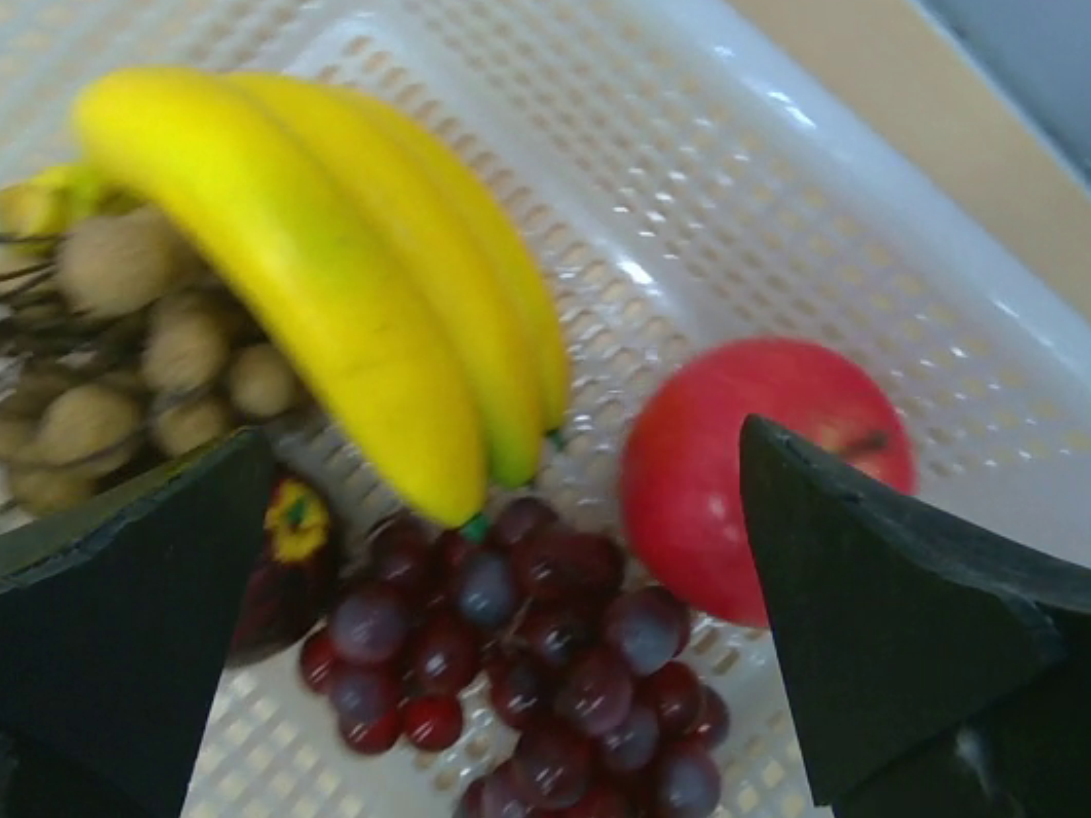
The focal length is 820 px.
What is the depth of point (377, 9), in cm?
29.3
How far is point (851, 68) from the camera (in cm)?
29.7
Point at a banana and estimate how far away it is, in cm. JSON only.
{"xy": [171, 134], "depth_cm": 19.2}
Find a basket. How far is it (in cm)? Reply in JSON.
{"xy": [701, 202], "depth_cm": 23.5}
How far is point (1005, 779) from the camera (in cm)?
6.8
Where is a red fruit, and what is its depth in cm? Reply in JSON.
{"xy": [432, 720], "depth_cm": 23.4}
